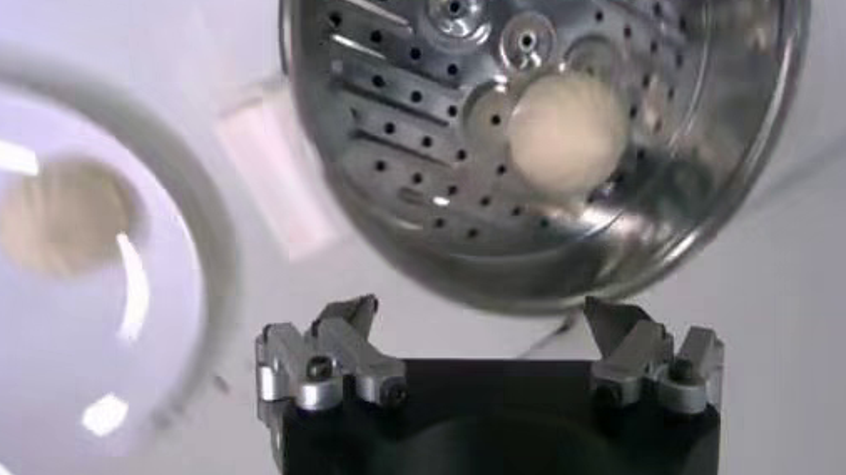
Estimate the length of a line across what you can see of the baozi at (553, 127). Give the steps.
Actual size ≈ 7.5 cm
Opposite edges: (513, 107), (618, 159)
Apparent size = √((618 − 513)² + (159 − 107)²) = 117 px
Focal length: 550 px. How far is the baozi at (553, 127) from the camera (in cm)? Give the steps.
Depth = focal length × actual size / apparent size = 550 × 7.5 / 117 = 35.3 cm
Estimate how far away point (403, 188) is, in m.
0.34
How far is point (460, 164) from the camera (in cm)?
35.0
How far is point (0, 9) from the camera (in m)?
0.37
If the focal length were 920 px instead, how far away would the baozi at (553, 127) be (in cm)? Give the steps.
Depth = focal length × actual size / apparent size = 920 × 7.5 / 117 = 59.0 cm
